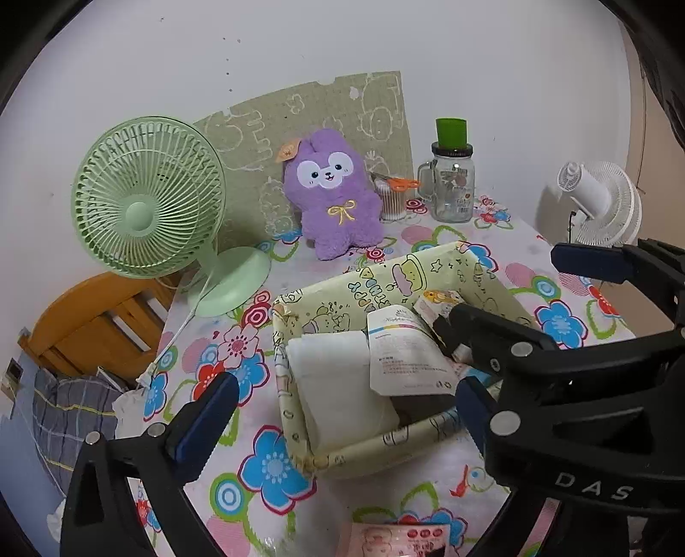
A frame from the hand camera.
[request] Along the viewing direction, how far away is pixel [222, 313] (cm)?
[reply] 39.5 cm
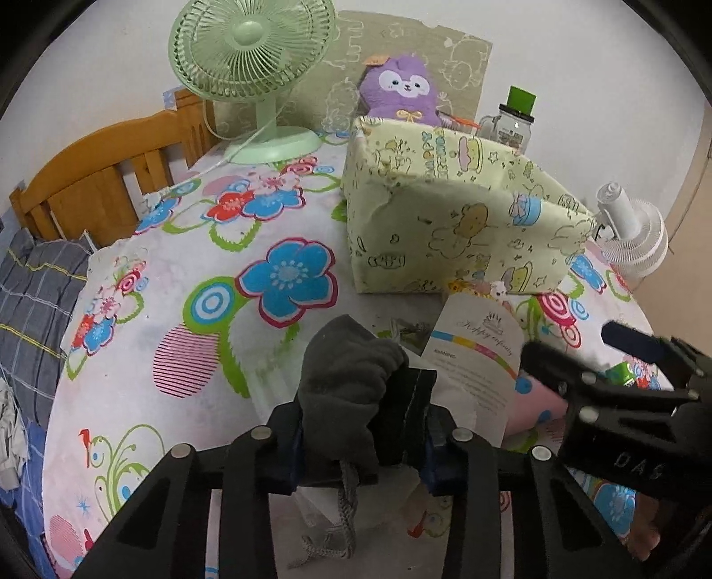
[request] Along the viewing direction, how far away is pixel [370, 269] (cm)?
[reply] 18.4 cm
